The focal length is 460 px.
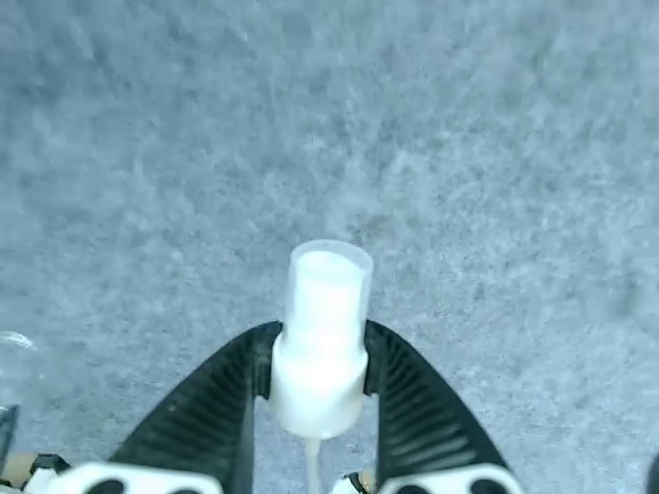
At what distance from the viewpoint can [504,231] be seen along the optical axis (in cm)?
20.3

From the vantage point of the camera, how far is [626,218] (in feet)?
0.651

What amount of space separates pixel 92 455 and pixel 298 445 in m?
0.123

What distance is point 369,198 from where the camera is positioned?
7.79 inches

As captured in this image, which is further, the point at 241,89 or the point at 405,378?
the point at 241,89

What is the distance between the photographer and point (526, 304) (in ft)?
0.719

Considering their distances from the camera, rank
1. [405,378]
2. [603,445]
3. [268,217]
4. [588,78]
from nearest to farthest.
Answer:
[405,378] → [588,78] → [268,217] → [603,445]

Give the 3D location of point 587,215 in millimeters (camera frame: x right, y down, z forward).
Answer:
(105, -14, 198)

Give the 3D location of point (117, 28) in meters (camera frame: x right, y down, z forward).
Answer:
(-0.082, -0.080, 0.170)

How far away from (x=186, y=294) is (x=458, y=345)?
5.32 inches

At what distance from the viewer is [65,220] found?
0.207 metres

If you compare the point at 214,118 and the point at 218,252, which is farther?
the point at 218,252

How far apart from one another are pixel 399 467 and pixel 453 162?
0.135 meters

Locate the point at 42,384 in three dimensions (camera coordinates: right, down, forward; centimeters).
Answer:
(-16.1, 7.4, 25.1)

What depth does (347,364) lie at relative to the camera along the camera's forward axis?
0.113m

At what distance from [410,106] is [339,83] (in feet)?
0.094

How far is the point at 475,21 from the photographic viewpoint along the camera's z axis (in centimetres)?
16.5

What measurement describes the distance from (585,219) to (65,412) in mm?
285

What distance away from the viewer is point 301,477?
0.898ft

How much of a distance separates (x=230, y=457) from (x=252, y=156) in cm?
13.3

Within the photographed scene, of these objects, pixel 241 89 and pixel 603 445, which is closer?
pixel 241 89

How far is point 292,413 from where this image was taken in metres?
0.115

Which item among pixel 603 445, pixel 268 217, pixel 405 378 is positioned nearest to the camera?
pixel 405 378
